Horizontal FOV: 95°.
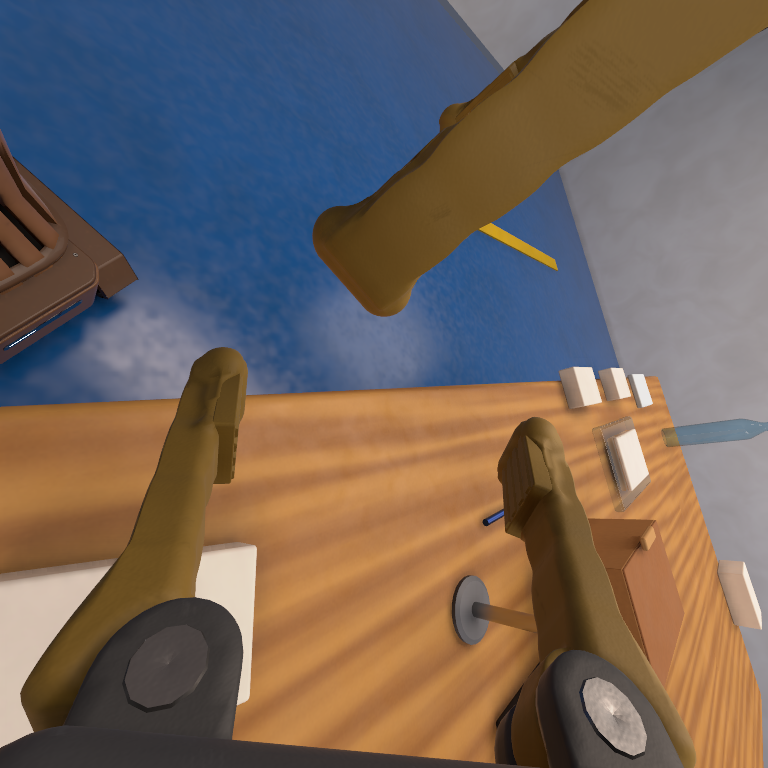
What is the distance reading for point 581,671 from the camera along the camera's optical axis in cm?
5.7

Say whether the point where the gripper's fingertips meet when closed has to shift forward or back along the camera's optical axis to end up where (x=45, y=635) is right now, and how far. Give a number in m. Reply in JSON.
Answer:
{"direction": "forward", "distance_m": 0.034}

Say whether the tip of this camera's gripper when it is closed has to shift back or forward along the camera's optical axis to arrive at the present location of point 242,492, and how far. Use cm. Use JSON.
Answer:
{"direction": "forward", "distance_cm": 14.4}

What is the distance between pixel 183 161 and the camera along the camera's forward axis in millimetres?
1113

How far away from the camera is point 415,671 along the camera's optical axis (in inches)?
13.64

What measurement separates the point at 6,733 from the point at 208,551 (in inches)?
3.95

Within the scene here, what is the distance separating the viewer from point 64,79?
94.3 cm

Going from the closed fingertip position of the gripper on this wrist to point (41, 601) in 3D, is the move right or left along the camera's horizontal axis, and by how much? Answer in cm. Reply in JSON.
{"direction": "left", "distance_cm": 16.7}

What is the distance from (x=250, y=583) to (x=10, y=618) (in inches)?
4.47

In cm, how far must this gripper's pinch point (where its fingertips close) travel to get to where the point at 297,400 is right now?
21.6

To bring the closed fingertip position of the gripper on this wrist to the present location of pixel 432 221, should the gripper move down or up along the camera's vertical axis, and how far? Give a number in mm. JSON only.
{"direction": "up", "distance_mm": 47}

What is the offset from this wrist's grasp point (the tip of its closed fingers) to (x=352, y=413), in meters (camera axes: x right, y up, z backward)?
(-0.033, -0.020, -0.239)

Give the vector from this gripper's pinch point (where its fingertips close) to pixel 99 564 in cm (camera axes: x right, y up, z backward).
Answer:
(-16.0, -9.0, -6.3)

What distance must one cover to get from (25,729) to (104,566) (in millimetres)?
66

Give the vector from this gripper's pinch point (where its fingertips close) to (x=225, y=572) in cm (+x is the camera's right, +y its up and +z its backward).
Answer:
(-10.2, -11.0, -9.2)

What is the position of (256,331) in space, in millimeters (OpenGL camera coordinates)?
(-413, 170, -1137)

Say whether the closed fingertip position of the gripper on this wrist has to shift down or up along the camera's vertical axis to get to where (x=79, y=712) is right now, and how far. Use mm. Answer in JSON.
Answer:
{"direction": "down", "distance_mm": 25}

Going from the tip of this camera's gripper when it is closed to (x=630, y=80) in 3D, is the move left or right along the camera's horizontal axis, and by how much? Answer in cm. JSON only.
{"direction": "right", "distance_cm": 4.1}

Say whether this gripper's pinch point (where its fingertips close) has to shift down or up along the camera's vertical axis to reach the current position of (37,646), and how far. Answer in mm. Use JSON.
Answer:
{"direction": "down", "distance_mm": 113}

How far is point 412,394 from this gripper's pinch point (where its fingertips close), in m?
0.31
